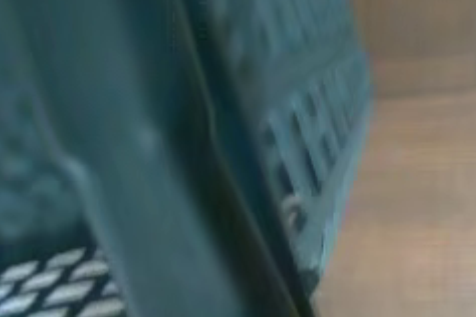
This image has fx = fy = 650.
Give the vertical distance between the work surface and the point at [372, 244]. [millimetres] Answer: 0
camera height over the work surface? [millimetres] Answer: 335
